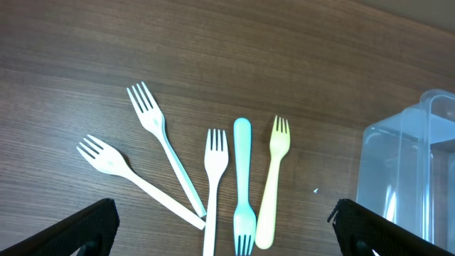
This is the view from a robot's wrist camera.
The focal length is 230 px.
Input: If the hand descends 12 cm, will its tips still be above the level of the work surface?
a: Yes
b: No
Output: a: Yes
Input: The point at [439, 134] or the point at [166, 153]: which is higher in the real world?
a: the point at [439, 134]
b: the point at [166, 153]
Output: a: the point at [439, 134]
